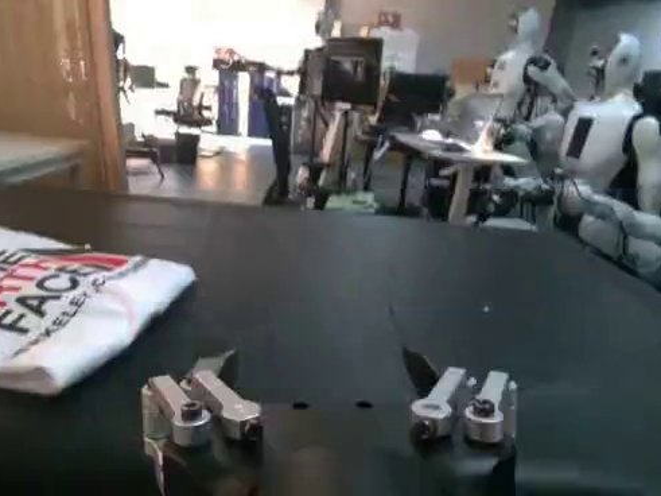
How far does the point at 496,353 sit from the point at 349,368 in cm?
14.5

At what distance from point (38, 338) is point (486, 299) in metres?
0.453

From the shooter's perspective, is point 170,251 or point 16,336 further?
point 170,251

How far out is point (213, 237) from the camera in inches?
25.63

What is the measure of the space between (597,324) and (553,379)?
144mm

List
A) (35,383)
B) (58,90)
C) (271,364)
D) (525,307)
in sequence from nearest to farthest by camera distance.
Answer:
(35,383) < (271,364) < (525,307) < (58,90)

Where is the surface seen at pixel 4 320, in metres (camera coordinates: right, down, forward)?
(-0.258, 0.057, 0.328)

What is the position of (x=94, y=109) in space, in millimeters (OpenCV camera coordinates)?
(-829, -485, 1491)

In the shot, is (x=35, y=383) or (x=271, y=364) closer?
(x=35, y=383)

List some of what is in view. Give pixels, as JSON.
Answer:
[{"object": "shirt", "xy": [18, 303]}]

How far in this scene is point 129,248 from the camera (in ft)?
1.895

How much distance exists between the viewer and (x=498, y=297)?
535mm

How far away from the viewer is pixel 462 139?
2.045m

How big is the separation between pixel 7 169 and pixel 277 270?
853 millimetres

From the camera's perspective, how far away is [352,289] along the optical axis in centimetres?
52.4

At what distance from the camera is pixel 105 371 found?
32.0 cm

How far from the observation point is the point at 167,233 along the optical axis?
647mm

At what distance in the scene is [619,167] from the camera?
184.2cm
